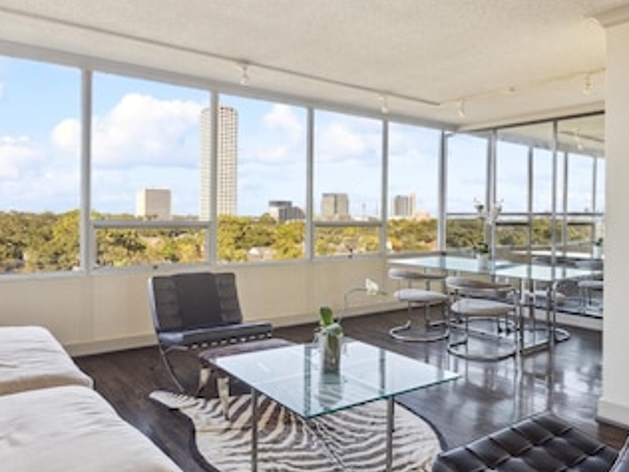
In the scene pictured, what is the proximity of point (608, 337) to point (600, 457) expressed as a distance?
160 cm

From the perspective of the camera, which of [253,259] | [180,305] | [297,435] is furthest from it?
[253,259]

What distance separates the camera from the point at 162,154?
5.24m

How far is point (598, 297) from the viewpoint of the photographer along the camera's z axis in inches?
241

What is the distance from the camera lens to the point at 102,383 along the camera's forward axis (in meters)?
4.02

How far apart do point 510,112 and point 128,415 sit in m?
5.72

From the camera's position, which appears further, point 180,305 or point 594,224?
point 594,224

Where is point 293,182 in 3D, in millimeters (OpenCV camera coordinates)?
(-251, -630, 6271)

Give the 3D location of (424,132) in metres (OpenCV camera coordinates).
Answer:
(1.56, -1.47, 7.59)

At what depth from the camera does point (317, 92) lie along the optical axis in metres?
6.00

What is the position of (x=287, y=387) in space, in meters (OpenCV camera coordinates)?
(-0.14, 0.75, 2.64)

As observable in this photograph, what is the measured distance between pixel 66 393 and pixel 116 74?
341 centimetres

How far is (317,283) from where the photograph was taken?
21.1 feet

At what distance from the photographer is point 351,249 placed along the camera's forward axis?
688 cm

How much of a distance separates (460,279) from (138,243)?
3.06 metres

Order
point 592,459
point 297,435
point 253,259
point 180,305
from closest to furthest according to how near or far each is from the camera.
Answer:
point 592,459, point 297,435, point 180,305, point 253,259

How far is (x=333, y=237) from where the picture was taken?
6.69 metres

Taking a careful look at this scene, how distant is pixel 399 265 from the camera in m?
6.67

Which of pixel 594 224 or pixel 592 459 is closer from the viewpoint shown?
pixel 592 459

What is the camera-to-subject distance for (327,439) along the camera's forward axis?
3056 millimetres

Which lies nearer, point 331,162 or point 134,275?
point 134,275

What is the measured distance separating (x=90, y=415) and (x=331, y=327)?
1.25 metres

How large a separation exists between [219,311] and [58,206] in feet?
5.67
